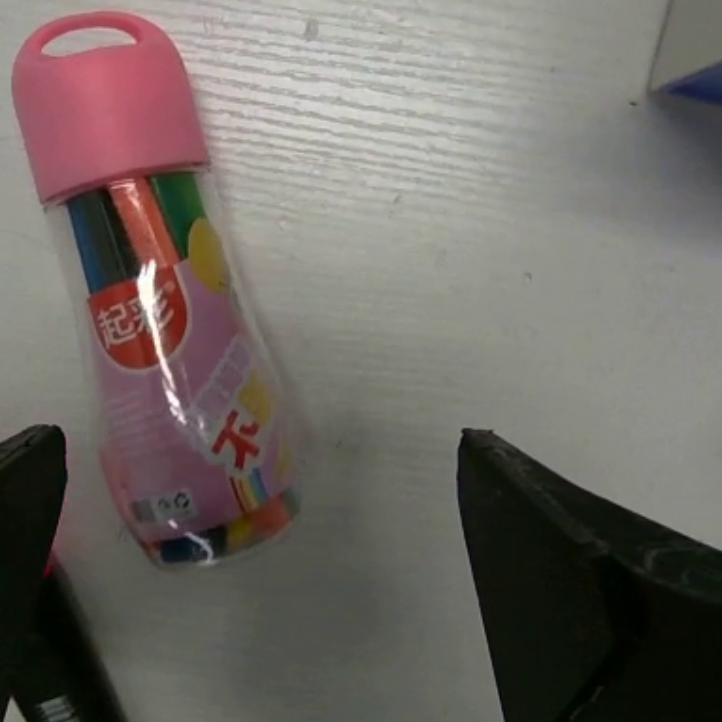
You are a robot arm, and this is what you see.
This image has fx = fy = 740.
(1) Say whether the arm needs to shift left or right to align with the pink cap at pixel (106, 114).
(1) left
(2) right
Solution: (1)
(2) Say whether the arm needs to shift left or right to align with the pink-capped cylinder at pixel (195, 453).
(1) left
(2) right
Solution: (1)
